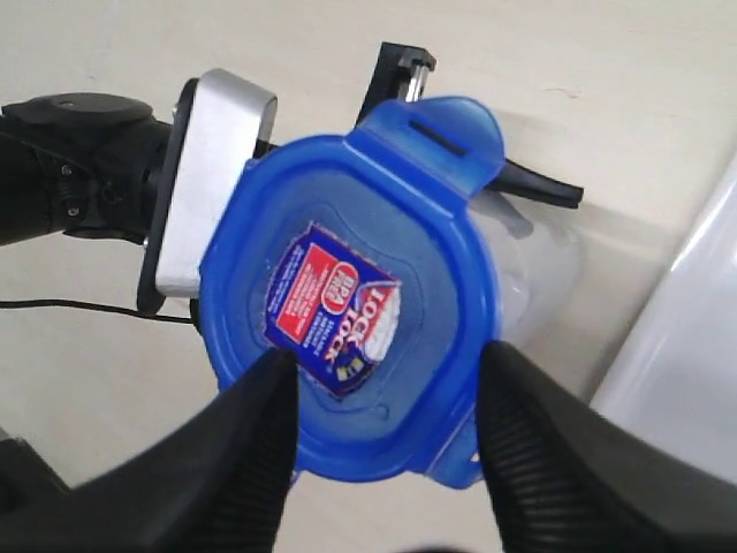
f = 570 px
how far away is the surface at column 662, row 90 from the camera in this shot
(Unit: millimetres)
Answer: roughly 271 millimetres
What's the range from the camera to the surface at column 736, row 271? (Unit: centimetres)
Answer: roughly 25.3 centimetres
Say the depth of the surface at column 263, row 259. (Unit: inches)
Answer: roughly 6.3 inches
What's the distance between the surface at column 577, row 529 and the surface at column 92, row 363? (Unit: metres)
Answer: roughly 0.479 metres
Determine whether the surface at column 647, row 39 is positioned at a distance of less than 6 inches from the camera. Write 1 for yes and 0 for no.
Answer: 0
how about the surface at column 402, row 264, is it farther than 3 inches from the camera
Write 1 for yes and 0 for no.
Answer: 1
